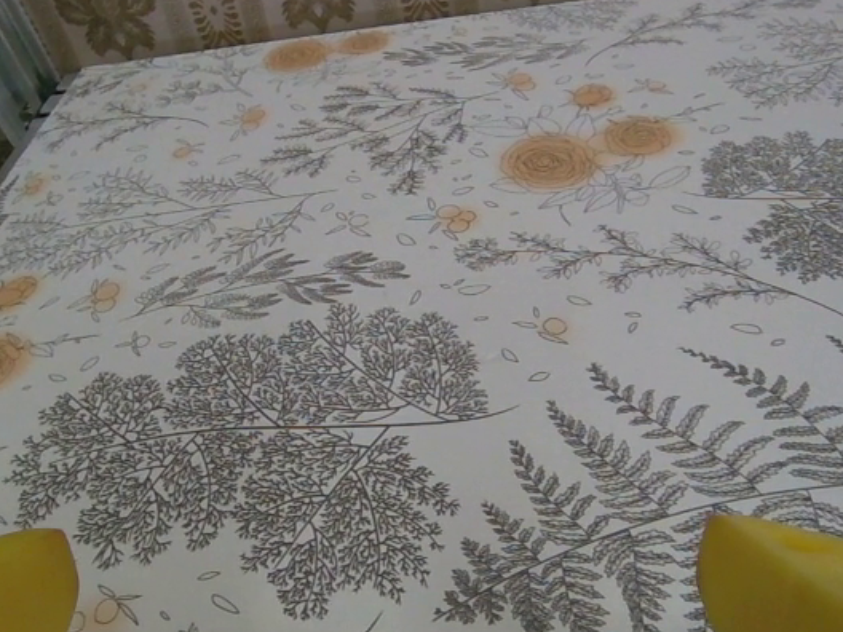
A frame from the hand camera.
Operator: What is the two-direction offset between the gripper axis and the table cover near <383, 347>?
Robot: 0.003 metres right and 0.028 metres down.
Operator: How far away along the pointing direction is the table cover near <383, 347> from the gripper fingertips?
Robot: 0.120 metres.
